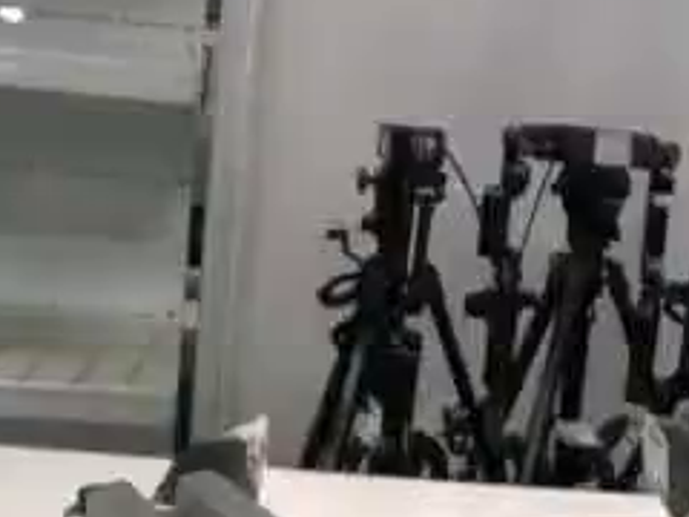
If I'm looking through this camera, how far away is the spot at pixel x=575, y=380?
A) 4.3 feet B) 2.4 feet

A

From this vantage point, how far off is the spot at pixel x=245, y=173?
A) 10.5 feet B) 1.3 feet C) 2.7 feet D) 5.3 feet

D

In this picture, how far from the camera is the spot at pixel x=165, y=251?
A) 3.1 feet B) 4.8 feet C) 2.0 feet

B

